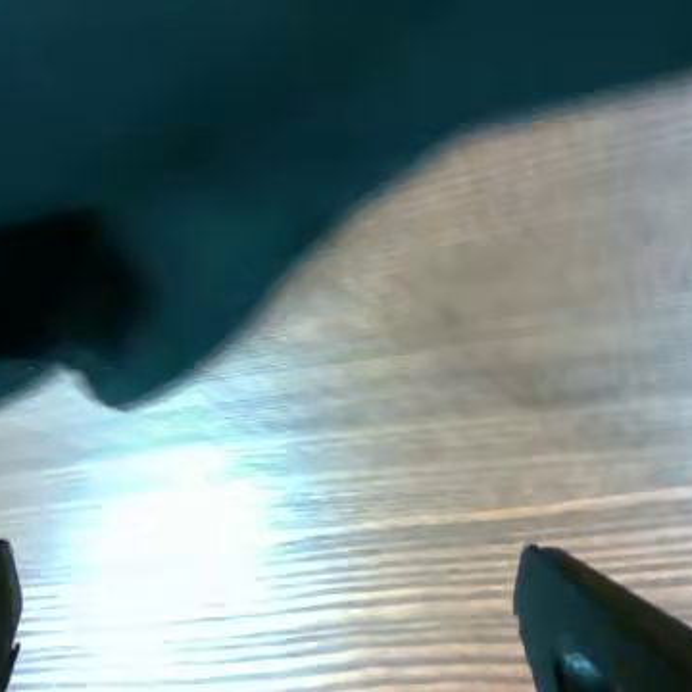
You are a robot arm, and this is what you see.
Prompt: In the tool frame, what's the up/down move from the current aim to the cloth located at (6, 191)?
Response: The cloth is 1.6 inches up.

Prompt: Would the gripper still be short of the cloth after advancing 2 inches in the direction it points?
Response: yes

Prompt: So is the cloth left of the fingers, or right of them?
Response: For the cloth, it's left.

